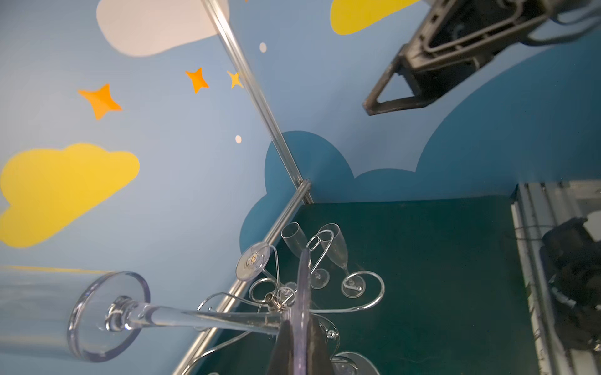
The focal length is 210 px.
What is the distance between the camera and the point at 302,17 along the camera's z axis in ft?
1.897

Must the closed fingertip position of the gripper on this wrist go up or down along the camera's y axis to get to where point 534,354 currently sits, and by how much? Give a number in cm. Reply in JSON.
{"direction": "down", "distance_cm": 18.3}

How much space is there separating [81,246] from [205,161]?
33.1 cm

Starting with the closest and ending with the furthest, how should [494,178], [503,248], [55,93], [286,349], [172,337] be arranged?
[286,349], [55,93], [503,248], [172,337], [494,178]

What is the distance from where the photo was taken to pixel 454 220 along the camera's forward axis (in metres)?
0.606

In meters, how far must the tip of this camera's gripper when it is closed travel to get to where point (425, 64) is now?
0.178

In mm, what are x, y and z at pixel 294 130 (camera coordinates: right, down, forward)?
(-4, -290, 828)

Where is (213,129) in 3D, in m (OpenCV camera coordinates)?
(-0.256, -0.231, 0.653)

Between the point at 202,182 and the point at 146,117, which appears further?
the point at 202,182

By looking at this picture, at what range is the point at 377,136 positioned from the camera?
699mm

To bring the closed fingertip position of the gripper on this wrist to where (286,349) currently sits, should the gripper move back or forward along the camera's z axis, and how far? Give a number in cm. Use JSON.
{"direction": "back", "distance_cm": 2.1}

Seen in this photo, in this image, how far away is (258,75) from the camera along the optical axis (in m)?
0.744

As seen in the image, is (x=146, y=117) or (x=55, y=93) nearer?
(x=55, y=93)

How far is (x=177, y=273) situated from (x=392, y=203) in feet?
2.354

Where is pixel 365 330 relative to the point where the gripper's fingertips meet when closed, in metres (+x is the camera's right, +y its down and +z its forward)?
(0.168, 0.217, 0.407)

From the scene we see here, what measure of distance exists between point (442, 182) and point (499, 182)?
13.9 centimetres

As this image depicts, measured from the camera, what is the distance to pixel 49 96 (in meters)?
0.393

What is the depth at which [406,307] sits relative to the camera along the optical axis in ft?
1.638

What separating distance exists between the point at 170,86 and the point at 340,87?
48.1 cm

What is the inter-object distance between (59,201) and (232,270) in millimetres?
443

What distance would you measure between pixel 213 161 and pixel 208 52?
308 millimetres

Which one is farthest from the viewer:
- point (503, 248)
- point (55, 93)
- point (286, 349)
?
point (503, 248)

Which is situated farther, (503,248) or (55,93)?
(503,248)

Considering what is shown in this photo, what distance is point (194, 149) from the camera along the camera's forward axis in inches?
23.96

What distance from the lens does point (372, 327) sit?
0.498 meters

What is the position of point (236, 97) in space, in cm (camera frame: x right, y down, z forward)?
(-20.5, -35.7, 72.1)

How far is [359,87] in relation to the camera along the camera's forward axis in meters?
0.626
